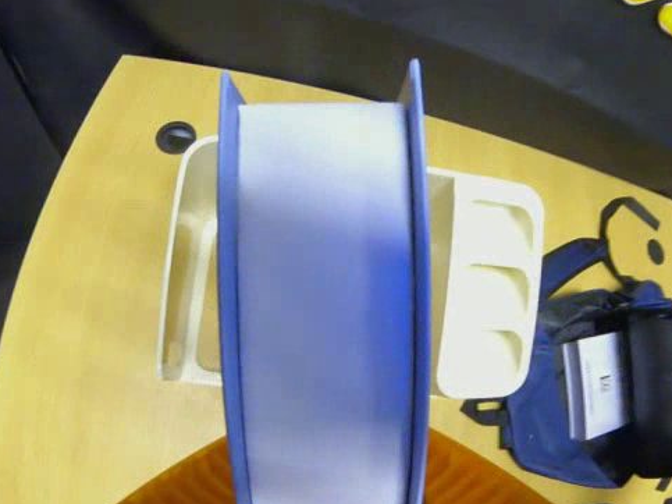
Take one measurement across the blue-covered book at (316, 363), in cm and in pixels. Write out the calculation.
Physical size ≈ 4.6 cm
Edge pixels: (221, 365), (429, 361)
Size in the image = √((429 − 221)² + (365 − 361)²) = 208 px
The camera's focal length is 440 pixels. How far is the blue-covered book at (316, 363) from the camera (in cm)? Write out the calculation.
Depth = focal length × physical size ÷ size in the image = 440 × 4.6 ÷ 208 = 9.7 cm
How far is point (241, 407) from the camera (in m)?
0.093
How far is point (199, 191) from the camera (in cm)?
38.1
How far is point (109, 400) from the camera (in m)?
0.406
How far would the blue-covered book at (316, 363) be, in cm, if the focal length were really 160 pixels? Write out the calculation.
Depth = focal length × physical size ÷ size in the image = 160 × 4.6 ÷ 208 = 3.5 cm
